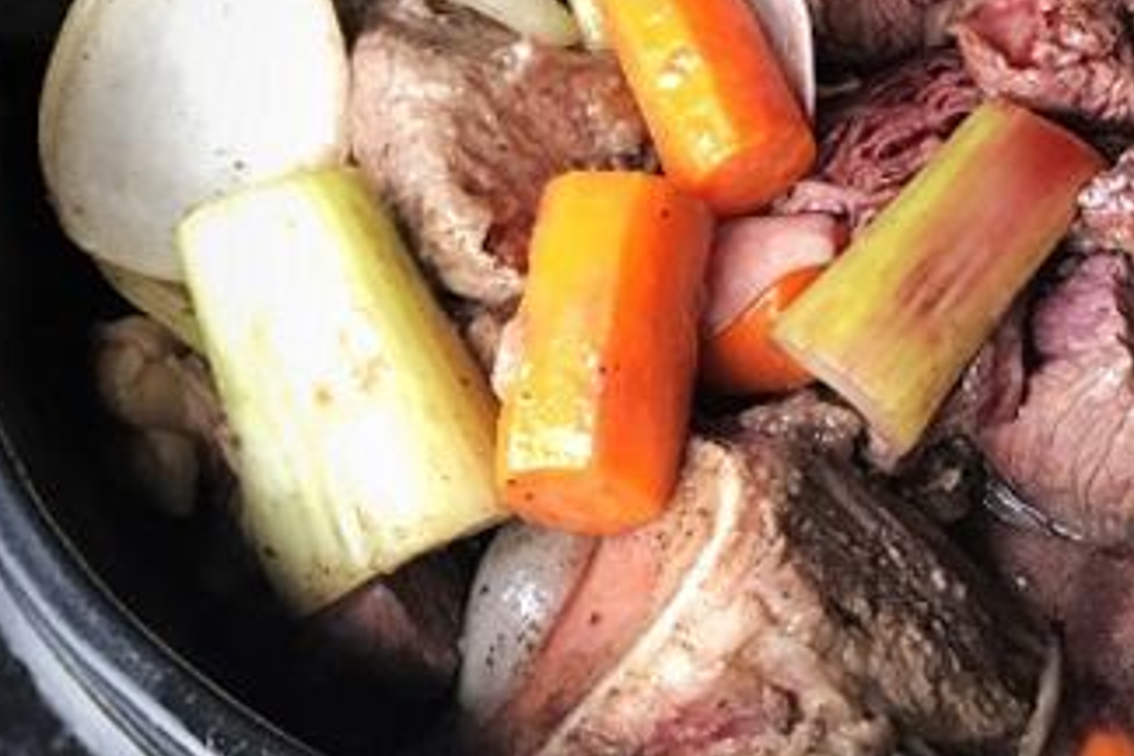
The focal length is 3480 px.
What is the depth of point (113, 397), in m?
0.531
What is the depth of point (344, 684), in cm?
51.4
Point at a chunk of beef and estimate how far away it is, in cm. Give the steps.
Location: (768, 670)
Endpoints: (467, 740), (1020, 614)
Size in the image = sqrt((1020 - 467)^2 + (740 - 614)^2) = 567 px
Actual size ≈ 8.1 cm
Distance = focal length * actual size / size in the image = 3480 * 8.1 / 567 = 49.7 cm
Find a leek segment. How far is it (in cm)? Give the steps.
Location: (337, 383)
Endpoints: (274, 180), (393, 568)
Size in the image = sqrt((393 - 274)^2 + (568 - 180)^2) = 406 px
Actual size ≈ 6.0 cm
Distance = focal length * actual size / size in the image = 3480 * 6.0 / 406 = 51.4 cm
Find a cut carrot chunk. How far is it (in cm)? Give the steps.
Location: (603, 351)
Endpoints: (579, 530), (631, 173)
Size in the image = sqrt((631 - 579)^2 + (530 - 173)^2) = 361 px
Actual size ≈ 5.3 cm
Distance = focal length * actual size / size in the image = 3480 * 5.3 / 361 = 51.1 cm
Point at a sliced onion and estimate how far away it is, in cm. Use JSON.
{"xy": [187, 78], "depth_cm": 54.9}
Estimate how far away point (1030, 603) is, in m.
0.538
